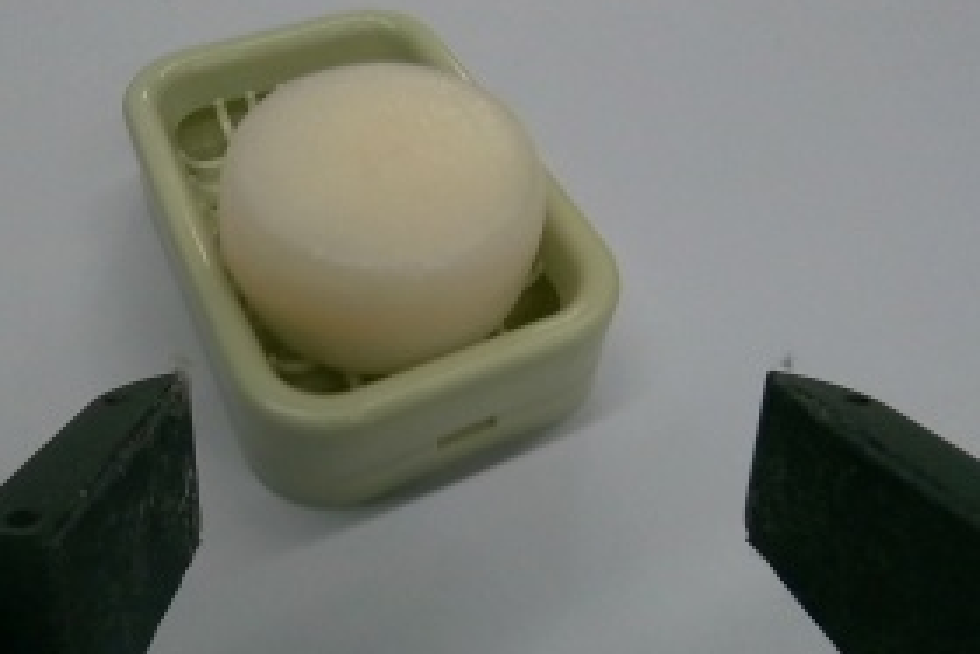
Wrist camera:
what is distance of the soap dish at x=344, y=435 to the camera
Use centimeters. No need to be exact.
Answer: 14 cm
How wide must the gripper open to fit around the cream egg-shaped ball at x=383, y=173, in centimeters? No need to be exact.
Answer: 6 cm
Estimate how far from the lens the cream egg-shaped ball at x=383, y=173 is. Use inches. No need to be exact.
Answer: 6 in
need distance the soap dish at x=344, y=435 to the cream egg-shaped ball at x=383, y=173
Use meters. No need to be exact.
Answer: 0.05 m
